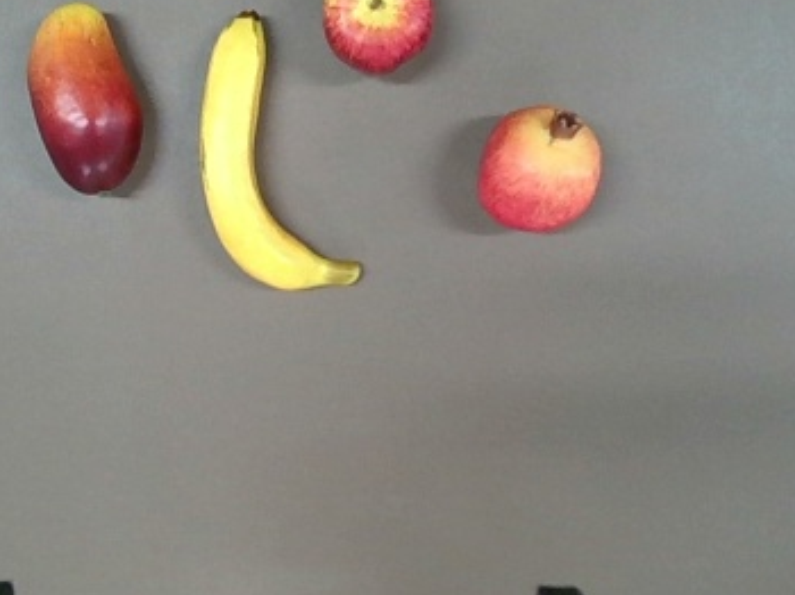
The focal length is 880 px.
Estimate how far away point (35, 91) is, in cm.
56.1
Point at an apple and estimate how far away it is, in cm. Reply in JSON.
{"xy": [378, 14], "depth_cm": 52.9}
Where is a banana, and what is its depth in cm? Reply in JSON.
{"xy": [244, 166], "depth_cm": 57.3}
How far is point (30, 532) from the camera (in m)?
0.66
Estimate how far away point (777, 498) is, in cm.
62.9
